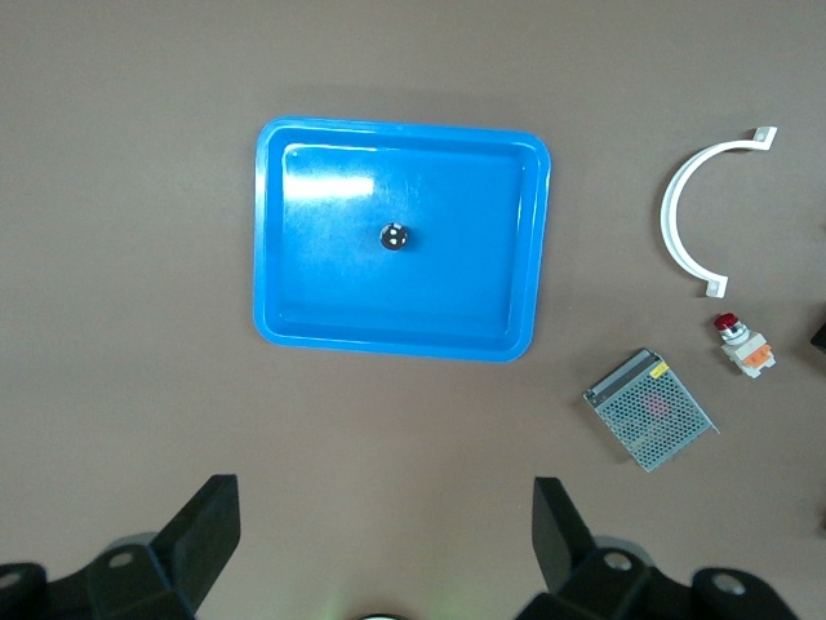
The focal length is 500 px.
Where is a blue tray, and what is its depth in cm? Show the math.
Position in the image: (434, 284)
Edges: (255, 227), (542, 249)
Apparent size = √((542 - 255)² + (249 - 227)²) = 288 px
Real size ≈ 33.5 cm
Depth = focal length × real size / apparent size = 500 × 33.5 / 288 = 58.2 cm
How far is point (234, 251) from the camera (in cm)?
61.3
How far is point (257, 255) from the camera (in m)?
0.592
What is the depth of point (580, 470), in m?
0.655
